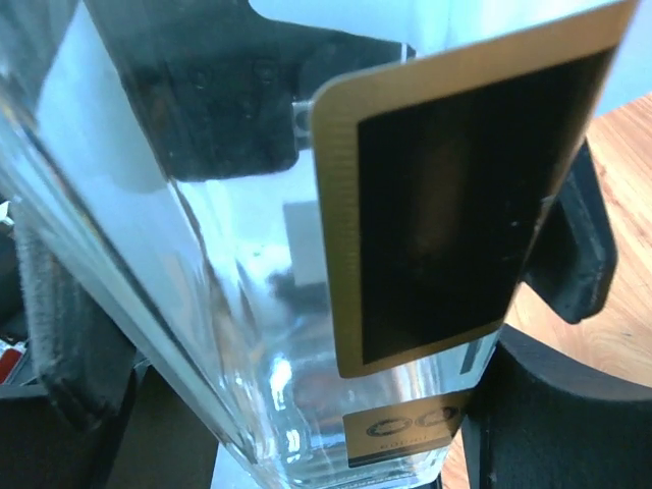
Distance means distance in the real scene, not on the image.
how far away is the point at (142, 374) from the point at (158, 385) 0.005 m
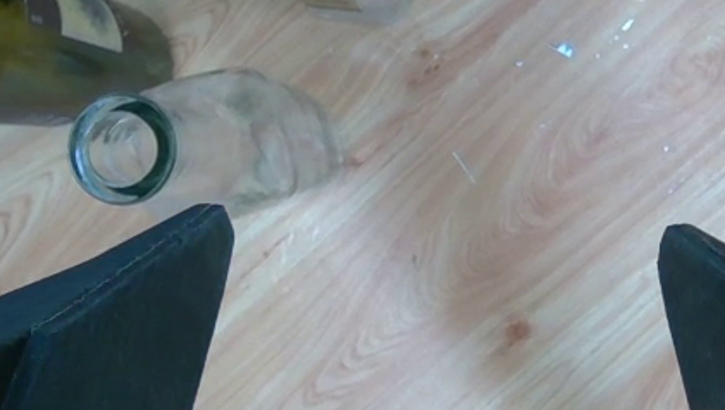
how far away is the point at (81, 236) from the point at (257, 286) 0.111 m
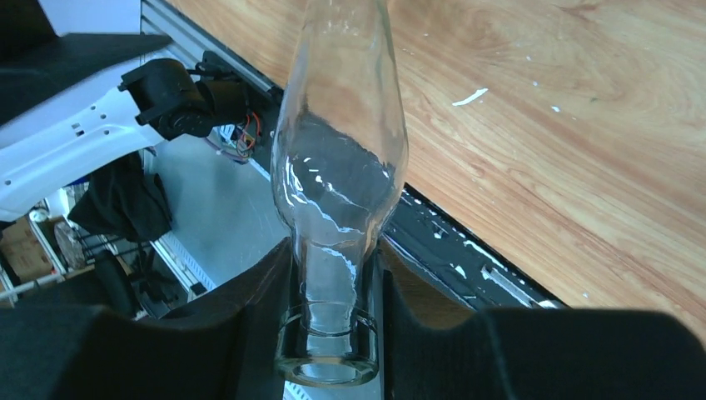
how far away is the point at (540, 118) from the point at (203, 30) 0.497 m
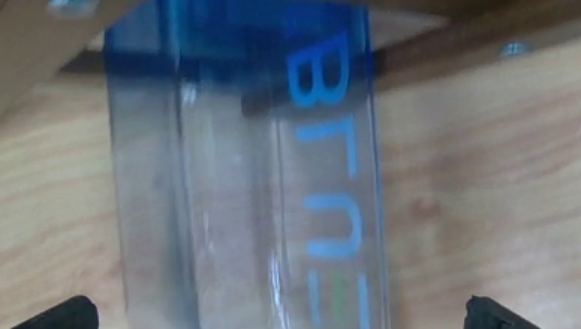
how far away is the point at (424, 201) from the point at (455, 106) 0.037 m
